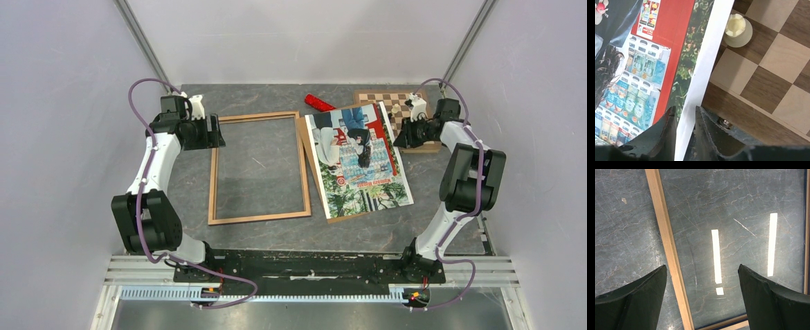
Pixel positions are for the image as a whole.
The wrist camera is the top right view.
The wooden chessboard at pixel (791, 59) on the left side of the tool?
no
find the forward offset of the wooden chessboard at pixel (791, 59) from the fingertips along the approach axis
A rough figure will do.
3 cm
